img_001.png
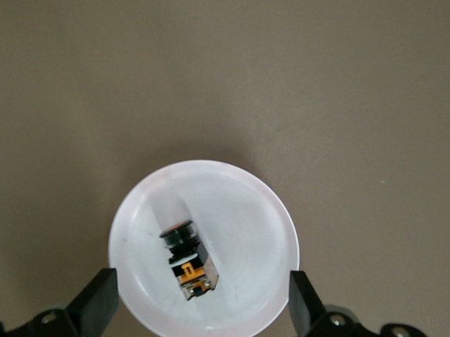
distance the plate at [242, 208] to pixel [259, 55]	0.149 m
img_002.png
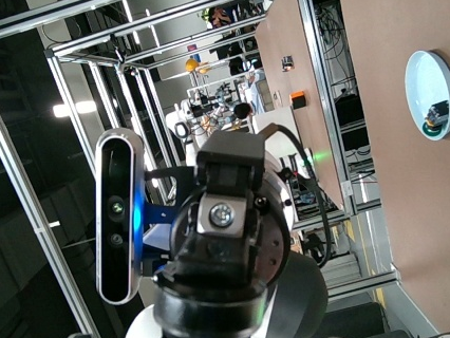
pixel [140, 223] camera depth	0.298 m
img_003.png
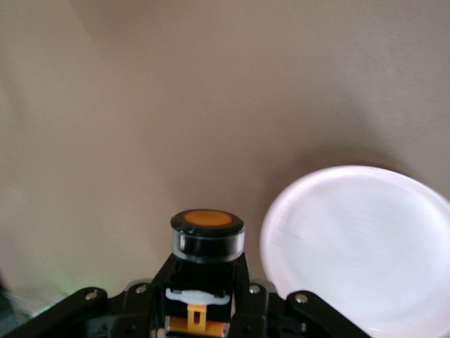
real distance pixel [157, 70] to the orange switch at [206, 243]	0.290 m
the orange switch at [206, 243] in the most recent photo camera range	0.114 m
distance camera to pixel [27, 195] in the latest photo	0.526 m
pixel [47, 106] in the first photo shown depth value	0.301 m
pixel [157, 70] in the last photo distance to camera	0.344 m
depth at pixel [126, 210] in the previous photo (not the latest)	0.294 m
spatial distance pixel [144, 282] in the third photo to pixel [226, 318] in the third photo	0.040 m
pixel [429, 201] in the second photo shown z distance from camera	0.996 m
